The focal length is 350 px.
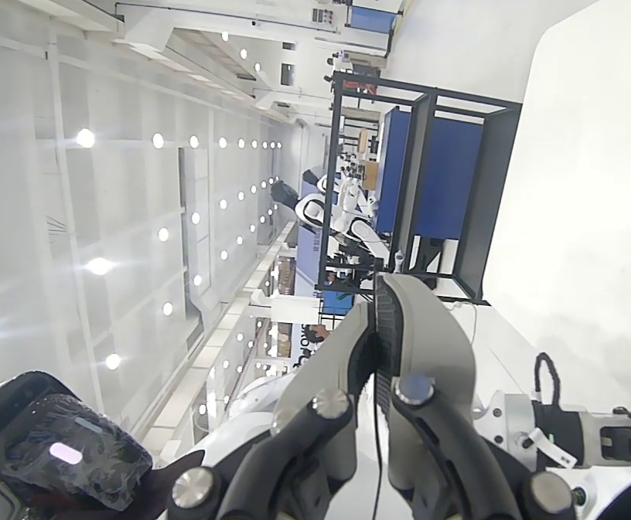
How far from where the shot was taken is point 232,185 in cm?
598.0

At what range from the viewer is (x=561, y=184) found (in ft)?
1.876

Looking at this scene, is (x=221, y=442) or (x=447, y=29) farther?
(x=447, y=29)

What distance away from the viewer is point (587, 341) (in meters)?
0.436

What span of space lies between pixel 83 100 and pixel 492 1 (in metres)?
3.684

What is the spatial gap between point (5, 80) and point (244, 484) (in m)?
4.050

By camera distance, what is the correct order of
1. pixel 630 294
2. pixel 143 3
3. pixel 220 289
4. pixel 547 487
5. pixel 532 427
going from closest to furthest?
pixel 547 487, pixel 532 427, pixel 630 294, pixel 143 3, pixel 220 289

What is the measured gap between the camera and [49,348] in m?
3.482

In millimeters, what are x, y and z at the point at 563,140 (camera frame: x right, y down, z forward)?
(462, -224, 585)

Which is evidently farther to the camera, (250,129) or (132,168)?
(250,129)

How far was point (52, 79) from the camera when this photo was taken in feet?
11.633

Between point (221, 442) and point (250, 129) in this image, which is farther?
point (250, 129)

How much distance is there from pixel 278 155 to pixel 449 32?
3.536 metres

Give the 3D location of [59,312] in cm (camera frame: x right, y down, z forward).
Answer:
(-222.6, 50.9, 358.5)

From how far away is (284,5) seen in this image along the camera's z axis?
433.5cm

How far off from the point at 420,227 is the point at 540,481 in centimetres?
179.1

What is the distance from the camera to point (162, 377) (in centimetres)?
494.8

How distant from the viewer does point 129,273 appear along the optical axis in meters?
4.408

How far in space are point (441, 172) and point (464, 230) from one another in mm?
316

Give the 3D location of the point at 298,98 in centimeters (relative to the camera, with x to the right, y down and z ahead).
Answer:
(-19.9, -258.6, 602.0)

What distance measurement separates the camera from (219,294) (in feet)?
19.088

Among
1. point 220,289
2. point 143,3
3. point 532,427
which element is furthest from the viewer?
point 220,289

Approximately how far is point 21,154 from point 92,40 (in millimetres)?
1420
